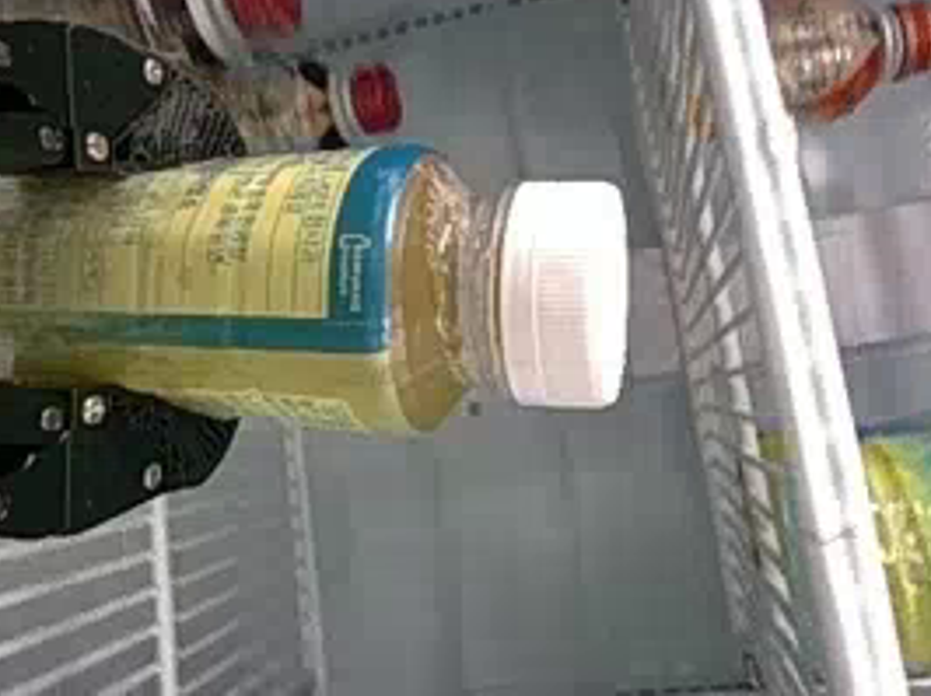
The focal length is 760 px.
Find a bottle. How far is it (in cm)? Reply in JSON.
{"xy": [302, 288], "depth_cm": 12.7}
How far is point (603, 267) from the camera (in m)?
0.127
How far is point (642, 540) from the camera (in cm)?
49.9
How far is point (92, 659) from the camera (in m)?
0.319
